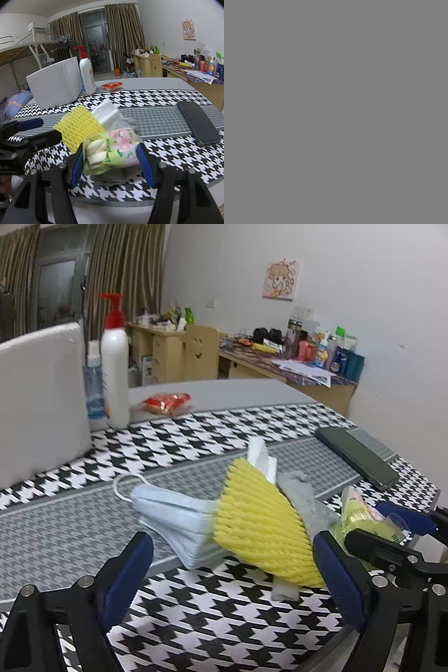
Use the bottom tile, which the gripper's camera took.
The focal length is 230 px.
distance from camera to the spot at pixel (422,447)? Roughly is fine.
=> 0.78 meters
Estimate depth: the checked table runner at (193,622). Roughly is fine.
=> 0.12 meters
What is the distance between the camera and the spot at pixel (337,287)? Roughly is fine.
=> 0.94 meters
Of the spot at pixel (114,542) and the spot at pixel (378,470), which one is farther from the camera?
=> the spot at pixel (378,470)
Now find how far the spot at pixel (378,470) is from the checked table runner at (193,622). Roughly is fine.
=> 0.32 meters
